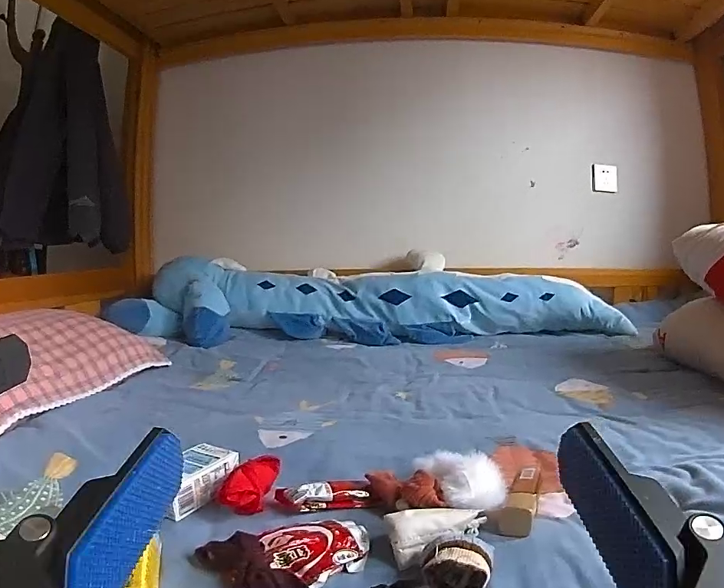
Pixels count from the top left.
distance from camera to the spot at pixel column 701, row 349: 0.76 m
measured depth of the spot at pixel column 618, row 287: 1.35 m
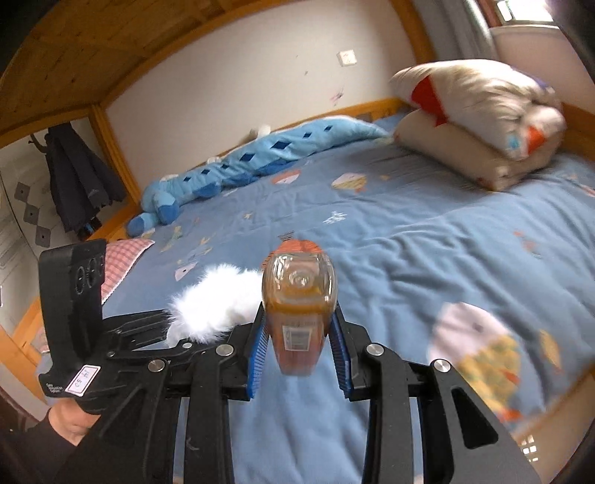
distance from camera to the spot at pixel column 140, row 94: 0.92 m
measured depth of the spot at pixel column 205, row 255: 0.60 m
